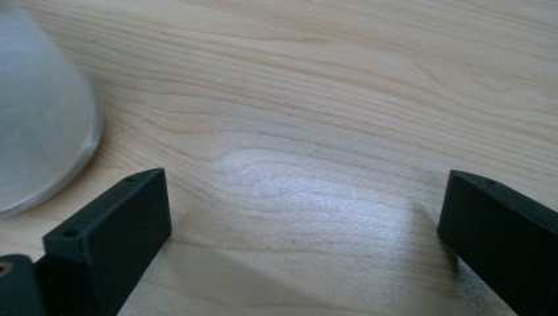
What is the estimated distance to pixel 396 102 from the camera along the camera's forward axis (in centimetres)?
13.9

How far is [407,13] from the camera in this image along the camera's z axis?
166mm

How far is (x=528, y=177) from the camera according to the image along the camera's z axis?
125mm

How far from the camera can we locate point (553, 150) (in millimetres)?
131

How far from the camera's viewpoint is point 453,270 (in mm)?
94
